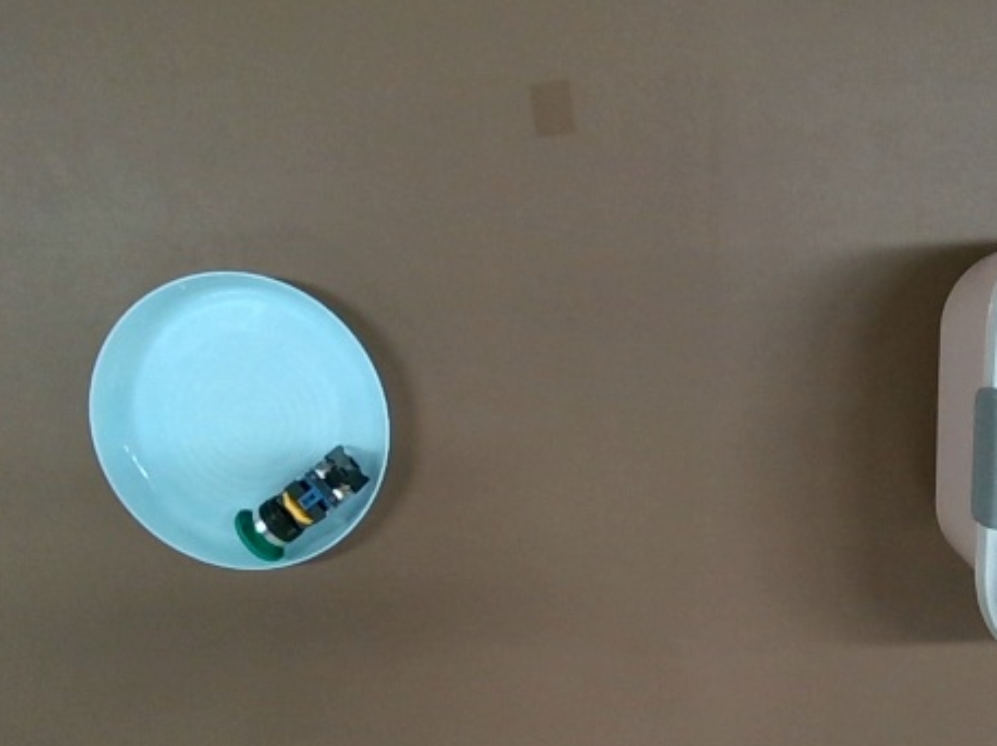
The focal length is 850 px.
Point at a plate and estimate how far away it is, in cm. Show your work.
Position in the image: (231, 379)
Edges: (90, 420), (388, 420)
Apparent size = 388 − 90 = 298 px
Physical size ≈ 18.4 cm
Depth = focal length × physical size / apparent size = 850 × 18.4 / 298 = 52.5 cm
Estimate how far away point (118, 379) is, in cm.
51.8
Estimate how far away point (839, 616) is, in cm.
56.1
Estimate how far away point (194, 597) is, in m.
0.560
